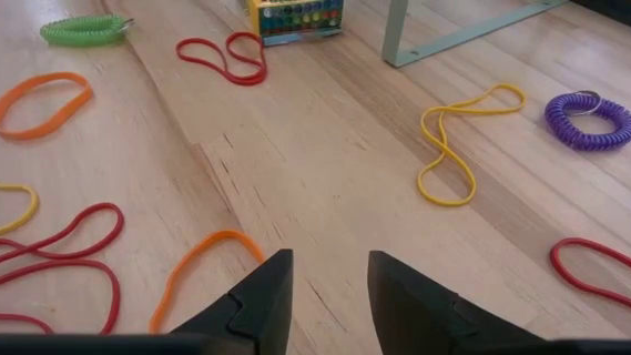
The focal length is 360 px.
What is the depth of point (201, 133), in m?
0.224
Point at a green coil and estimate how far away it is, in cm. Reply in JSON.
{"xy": [90, 31], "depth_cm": 29.7}
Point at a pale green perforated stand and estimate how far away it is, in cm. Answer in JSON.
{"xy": [398, 57], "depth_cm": 27.7}
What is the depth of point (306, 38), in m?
0.293
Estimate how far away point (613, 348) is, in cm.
3.4
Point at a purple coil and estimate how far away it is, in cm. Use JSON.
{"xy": [583, 142], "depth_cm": 21.6}
